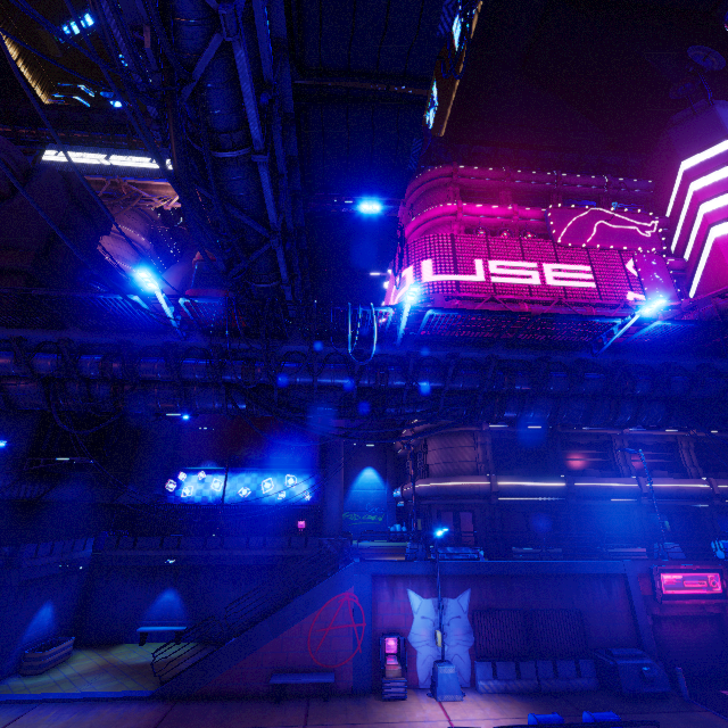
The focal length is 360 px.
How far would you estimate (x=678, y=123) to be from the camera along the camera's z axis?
1355 inches

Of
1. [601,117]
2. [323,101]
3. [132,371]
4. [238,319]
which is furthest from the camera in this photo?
[601,117]

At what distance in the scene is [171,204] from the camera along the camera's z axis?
4134 centimetres

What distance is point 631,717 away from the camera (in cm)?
1301

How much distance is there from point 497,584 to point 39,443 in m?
22.9

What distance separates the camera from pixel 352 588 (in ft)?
52.4

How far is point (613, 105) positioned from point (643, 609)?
5769cm

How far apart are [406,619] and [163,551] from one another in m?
14.7

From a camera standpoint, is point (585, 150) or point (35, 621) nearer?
point (35, 621)

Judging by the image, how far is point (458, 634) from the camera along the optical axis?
15.9 metres

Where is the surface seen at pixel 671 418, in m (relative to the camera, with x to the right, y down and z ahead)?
(12.99, 2.28, 15.37)

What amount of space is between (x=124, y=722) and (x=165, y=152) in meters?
17.9

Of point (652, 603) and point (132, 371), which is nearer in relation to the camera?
point (132, 371)

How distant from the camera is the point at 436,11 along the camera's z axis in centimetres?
968

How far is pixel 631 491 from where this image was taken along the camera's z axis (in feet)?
78.1

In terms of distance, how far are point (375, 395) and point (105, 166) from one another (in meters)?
43.6

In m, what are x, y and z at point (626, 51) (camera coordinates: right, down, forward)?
(31.38, -37.37, 43.56)

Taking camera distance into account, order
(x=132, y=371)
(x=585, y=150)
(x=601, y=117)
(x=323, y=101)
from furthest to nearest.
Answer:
(x=601, y=117)
(x=585, y=150)
(x=132, y=371)
(x=323, y=101)

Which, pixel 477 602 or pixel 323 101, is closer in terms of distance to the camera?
pixel 323 101

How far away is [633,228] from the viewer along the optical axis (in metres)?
31.5

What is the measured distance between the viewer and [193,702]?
45.3ft

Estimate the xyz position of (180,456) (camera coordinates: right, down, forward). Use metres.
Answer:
(-15.25, 7.70, 30.22)

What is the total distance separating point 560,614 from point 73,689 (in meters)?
20.6
